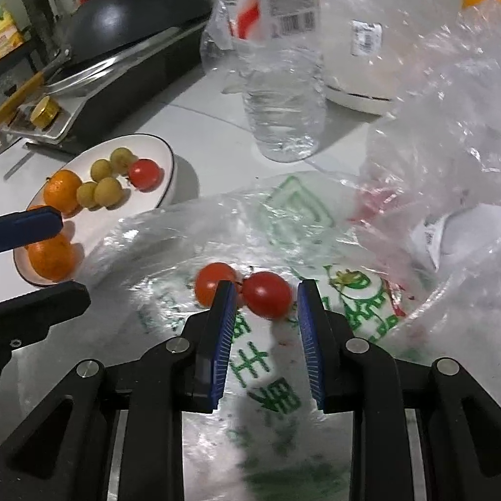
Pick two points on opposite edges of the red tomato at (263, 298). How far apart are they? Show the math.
Physical size ≈ 2.4 cm
Edges: (256, 314), (276, 274)
Size in pixels = √((276 − 256)² + (314 − 274)²) = 45 px
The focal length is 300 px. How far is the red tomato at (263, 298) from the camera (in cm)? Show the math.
Depth = focal length × physical size ÷ size in pixels = 300 × 2.4 ÷ 45 = 16.0 cm
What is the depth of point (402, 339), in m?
0.119
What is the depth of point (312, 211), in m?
0.185
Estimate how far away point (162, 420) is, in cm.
5.1
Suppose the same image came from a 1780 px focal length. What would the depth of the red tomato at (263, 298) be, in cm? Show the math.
Depth = focal length × physical size ÷ size in pixels = 1780 × 2.4 ÷ 45 = 94.9 cm
